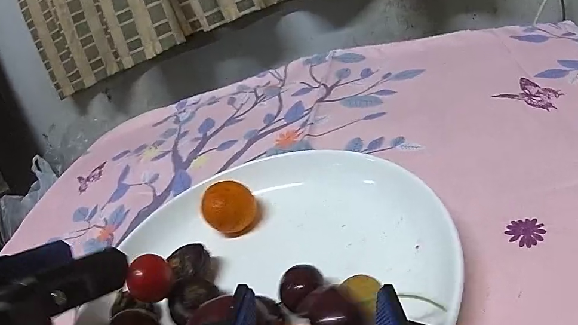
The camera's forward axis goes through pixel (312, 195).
1. camera frame is x right, y down, z forward. where is the dark cherry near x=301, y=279, in mm?
(-8, 42, 198)
